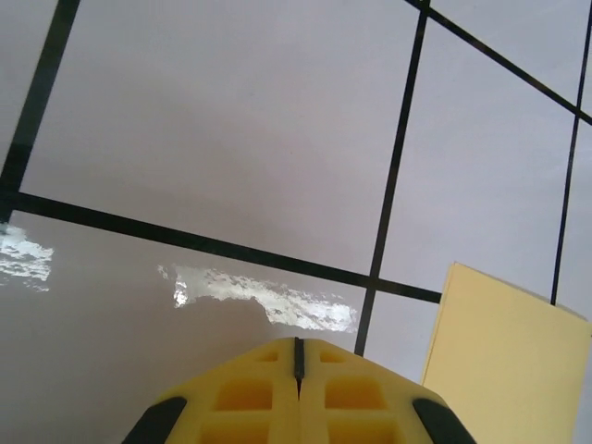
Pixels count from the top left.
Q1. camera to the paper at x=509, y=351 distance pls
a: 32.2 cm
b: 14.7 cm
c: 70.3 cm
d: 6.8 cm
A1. b

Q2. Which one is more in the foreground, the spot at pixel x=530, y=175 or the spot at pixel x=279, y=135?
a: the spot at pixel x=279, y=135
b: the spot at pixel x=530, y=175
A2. a

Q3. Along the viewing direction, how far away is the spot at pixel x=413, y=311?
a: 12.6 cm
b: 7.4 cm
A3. a

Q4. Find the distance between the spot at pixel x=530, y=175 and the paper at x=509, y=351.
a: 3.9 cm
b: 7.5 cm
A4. b

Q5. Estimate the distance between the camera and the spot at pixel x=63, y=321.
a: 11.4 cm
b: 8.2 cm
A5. b

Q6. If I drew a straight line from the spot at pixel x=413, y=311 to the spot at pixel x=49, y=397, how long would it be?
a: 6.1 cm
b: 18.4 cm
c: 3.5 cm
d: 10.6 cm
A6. d

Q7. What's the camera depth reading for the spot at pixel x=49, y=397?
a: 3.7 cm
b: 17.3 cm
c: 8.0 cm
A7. c

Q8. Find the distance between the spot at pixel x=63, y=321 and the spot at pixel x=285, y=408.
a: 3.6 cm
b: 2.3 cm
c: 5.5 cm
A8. c

